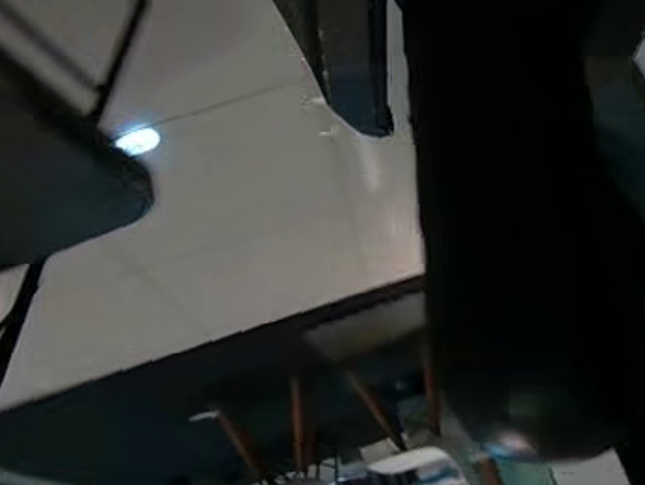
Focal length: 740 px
Say the depth of the surface at (x=17, y=132). Measure in cm. Round it. Just the number. 73
Depth to the surface at (x=352, y=38), please. Measure in cm. Round it. Just the number. 7
How far is the surface at (x=19, y=99) away from the surface at (x=17, y=132) in cm? Round it. Just the number. 6
is the surface at (x=116, y=184) further away than 210 cm from cam
(Y/N) N
Where along the depth axis is the surface at (x=19, y=99), counting from the camera in cm? Round it. Just the number. 69
